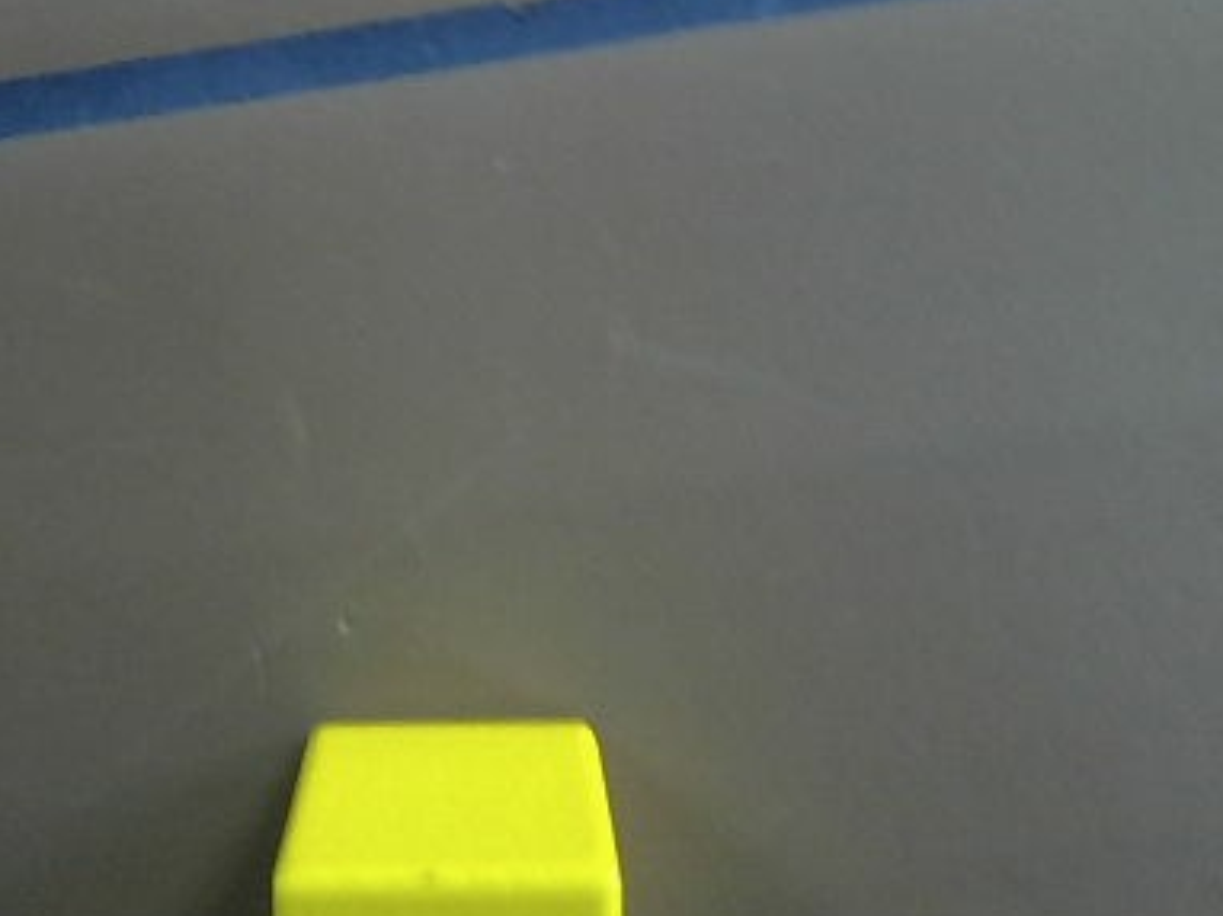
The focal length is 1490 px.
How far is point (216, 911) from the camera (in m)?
0.27
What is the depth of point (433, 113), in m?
0.25
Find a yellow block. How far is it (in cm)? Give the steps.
Location: (449, 863)
Edge pixels: (276, 864), (619, 864)
Size in pixels = 619 - 276 = 343 px
Physical size ≈ 5.0 cm
Distance from the camera = focal length × physical size / size in pixels = 1490 × 5.0 / 343 = 21.7 cm
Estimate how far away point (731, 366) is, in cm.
25.7
